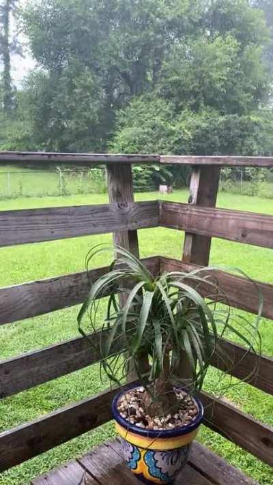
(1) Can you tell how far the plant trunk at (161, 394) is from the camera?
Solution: Roughly 1.69 m.
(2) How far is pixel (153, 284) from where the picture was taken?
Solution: Roughly 1.67 m.
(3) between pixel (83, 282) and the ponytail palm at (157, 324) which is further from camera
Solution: Pixel (83, 282).
